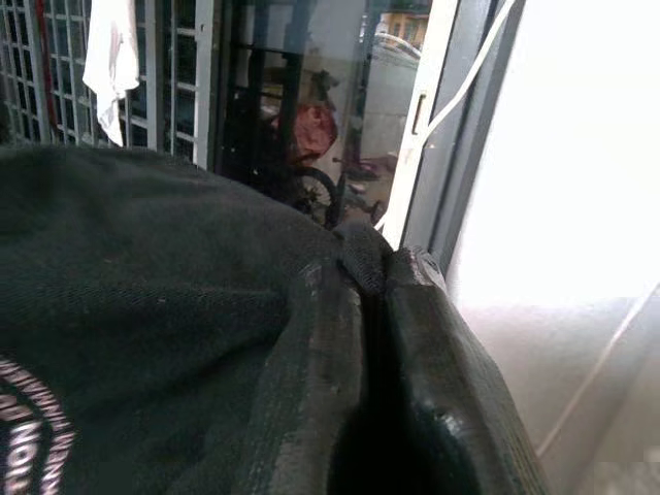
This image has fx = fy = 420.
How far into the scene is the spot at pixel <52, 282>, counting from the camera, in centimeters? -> That's 10.7 centimeters.
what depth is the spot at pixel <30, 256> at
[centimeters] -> Its depth is about 11.2 centimeters.
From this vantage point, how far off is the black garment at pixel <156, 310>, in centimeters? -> Looks like 10.6 centimeters.
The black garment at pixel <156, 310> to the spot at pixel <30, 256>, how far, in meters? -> About 0.039 meters.
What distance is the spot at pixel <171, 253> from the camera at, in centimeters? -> Somewhere near 11.5 centimeters.
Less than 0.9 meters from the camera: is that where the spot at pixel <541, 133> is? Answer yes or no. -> yes
